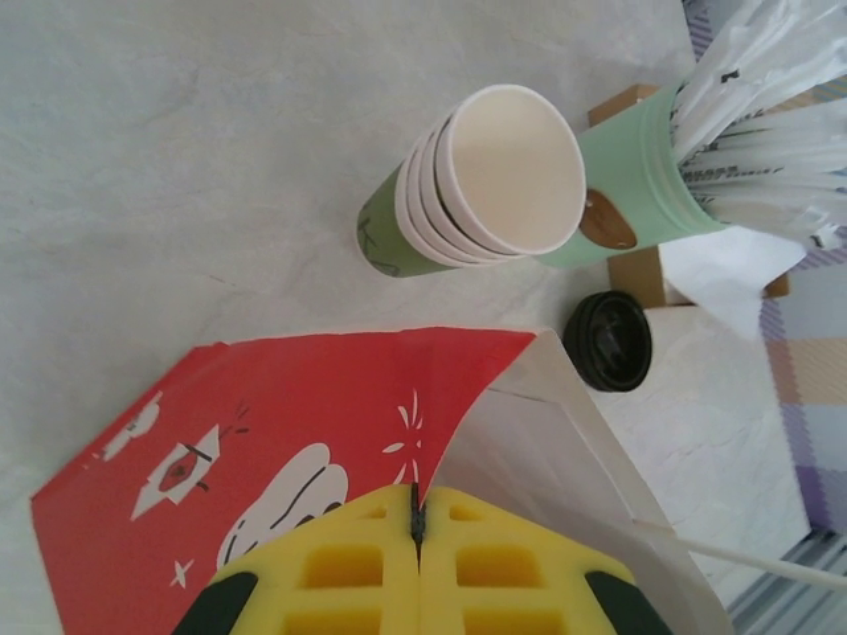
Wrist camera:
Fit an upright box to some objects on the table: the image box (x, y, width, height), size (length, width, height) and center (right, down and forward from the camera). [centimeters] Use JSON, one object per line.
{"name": "paper cup", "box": [435, 85, 151, 170], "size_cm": [8.8, 8.4, 15.6], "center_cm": [1.1, -6.8, 32.9]}
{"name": "black plastic lid", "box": [562, 291, 90, 101], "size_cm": [8.5, 8.5, 3.5], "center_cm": [16.2, 2.2, 47.3]}

